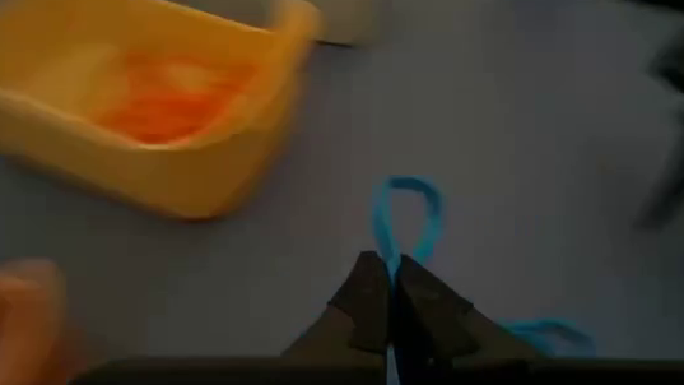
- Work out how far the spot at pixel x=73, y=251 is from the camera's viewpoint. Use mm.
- It's about 230 millimetres away.
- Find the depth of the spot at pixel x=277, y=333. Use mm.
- Roughly 210 millimetres.
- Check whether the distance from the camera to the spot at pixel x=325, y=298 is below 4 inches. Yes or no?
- no
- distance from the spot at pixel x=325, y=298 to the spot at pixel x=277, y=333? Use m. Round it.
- It comes to 0.03 metres.
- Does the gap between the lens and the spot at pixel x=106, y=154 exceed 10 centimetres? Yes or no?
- yes
